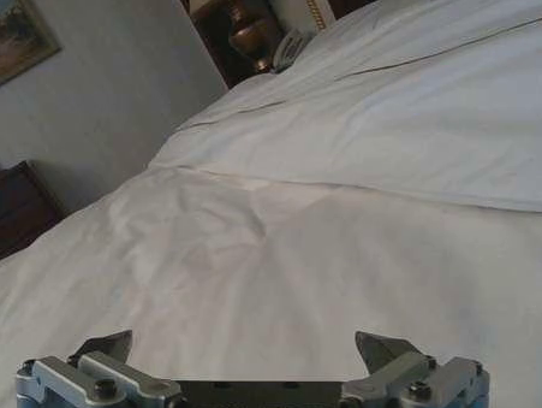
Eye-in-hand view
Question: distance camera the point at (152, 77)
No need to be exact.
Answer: around 11 ft

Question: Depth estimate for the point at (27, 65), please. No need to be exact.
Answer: around 10 ft

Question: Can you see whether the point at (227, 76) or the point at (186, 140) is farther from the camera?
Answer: the point at (227, 76)

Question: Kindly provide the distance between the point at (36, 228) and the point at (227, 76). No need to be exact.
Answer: around 6 ft

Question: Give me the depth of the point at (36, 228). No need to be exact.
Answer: around 9 ft

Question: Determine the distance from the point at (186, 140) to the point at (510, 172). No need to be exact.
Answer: around 3 ft

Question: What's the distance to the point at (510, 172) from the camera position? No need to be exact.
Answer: around 1 ft

